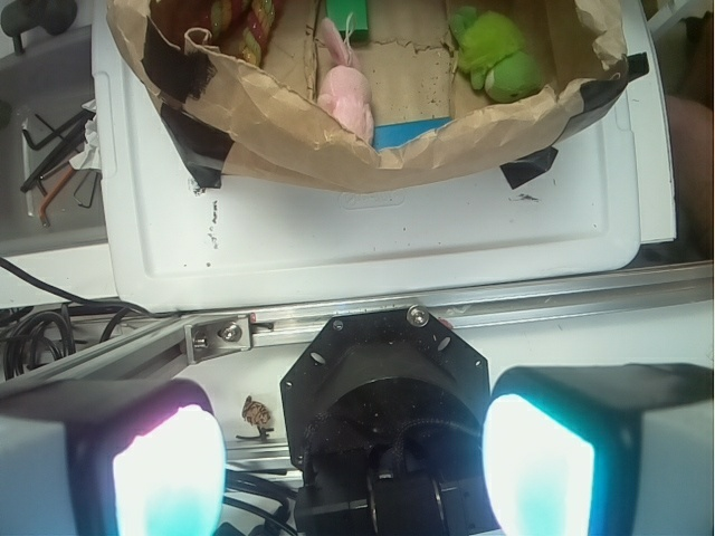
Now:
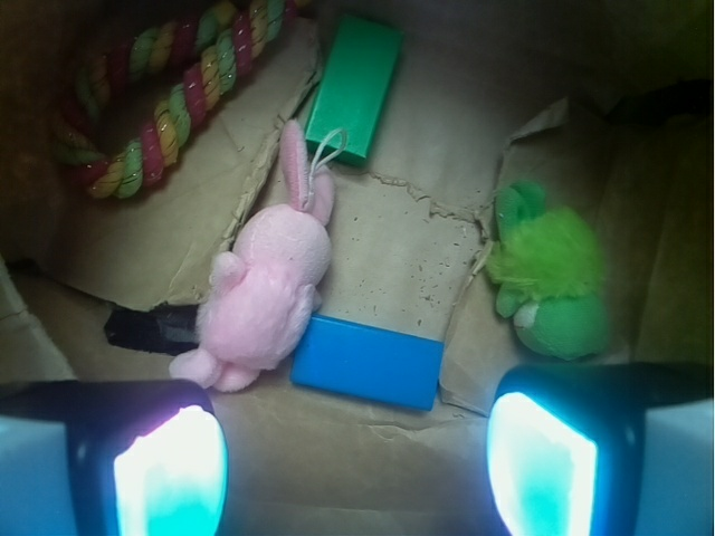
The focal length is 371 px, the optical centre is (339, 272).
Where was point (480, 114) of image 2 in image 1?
out of view
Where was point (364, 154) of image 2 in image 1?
[366, 27]
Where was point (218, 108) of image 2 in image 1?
[270, 37]
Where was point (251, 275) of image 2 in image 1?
[339, 101]
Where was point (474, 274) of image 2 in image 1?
[453, 72]
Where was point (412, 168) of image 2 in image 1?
[396, 28]
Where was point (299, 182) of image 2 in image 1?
[342, 49]
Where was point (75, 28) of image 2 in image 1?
[167, 18]
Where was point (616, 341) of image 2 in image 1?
[544, 74]
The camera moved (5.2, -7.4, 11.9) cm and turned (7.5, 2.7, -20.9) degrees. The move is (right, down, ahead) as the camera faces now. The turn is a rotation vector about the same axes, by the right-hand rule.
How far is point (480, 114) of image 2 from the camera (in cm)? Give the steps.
Match in image 1: out of view, so can't triangulate
Depth by eye ≈ 17.5 cm
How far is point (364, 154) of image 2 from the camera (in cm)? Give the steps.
Match in image 1: (366, 27)
Lens distortion: too large to triangulate
Depth by eye ≈ 15.7 cm
